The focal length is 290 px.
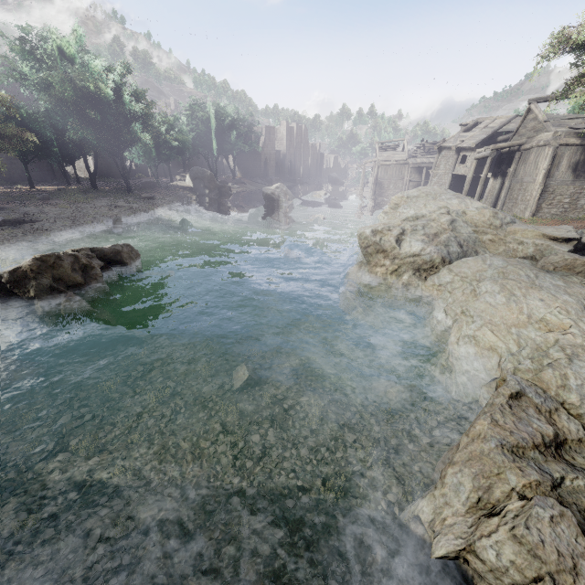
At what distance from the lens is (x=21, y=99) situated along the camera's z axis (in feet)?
109

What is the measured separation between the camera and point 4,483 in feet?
17.1

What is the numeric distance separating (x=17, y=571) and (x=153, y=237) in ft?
61.5

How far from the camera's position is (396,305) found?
38.7 ft

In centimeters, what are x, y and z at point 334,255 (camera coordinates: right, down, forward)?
(291, -259, 2048)

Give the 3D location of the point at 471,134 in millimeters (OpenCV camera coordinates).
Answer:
(20123, -17755, 32938)

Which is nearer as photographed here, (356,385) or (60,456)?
(60,456)

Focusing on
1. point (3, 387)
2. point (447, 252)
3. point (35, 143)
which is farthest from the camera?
point (35, 143)

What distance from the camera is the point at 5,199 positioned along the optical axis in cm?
2005

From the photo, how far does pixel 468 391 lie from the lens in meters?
7.14

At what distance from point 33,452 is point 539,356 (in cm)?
1017

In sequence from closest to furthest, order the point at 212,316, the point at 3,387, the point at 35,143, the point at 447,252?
the point at 3,387 < the point at 212,316 < the point at 447,252 < the point at 35,143

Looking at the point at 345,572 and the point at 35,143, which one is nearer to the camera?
the point at 345,572

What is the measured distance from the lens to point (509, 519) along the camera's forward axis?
3201 mm

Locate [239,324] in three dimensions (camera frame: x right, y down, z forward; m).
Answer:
(-1.91, 1.16, 10.42)

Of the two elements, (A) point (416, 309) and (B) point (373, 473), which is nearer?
(B) point (373, 473)

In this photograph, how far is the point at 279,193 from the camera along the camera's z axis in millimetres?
36812

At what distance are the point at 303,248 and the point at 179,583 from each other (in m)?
15.9

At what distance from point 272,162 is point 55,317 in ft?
203

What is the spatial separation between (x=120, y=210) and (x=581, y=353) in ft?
89.2

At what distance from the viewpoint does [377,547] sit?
4.21 m

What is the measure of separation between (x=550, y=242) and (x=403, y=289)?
554 cm

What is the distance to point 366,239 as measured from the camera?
40.4 feet
